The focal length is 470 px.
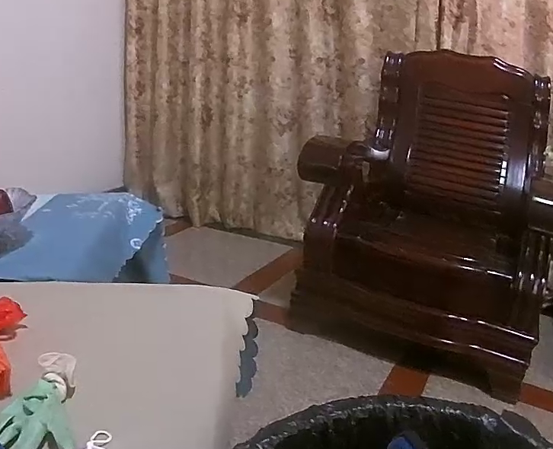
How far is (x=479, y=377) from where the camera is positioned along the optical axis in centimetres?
134.5

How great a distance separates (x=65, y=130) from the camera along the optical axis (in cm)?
232.6

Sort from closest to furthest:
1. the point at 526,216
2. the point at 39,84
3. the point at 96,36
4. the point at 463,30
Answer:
the point at 526,216, the point at 463,30, the point at 39,84, the point at 96,36

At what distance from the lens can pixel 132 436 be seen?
37.4 cm

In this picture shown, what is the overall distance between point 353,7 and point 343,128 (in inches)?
23.49

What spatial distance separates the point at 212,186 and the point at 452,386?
1712mm

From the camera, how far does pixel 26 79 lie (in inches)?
79.65

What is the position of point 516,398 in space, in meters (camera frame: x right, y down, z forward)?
(0.745, 0.479, 1.212)

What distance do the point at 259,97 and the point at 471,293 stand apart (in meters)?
1.532

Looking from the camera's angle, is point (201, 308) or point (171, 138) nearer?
point (201, 308)

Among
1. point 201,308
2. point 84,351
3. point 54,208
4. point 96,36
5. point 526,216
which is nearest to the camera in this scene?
point 84,351

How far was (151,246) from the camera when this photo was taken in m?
1.243

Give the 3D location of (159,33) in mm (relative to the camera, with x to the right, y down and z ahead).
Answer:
(-629, -1132, 2514)

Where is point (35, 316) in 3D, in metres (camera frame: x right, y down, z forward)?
(-0.327, 0.119, 0.569)

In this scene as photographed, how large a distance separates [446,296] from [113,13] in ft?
7.858

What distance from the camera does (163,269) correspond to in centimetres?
131.9

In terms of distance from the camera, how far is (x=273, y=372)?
1.323 metres

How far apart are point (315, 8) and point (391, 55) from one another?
51.9cm

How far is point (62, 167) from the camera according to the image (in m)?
2.346

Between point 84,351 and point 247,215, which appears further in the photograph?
point 247,215

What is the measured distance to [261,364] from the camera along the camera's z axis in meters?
1.367

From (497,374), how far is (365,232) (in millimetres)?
600

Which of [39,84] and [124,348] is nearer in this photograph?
[124,348]
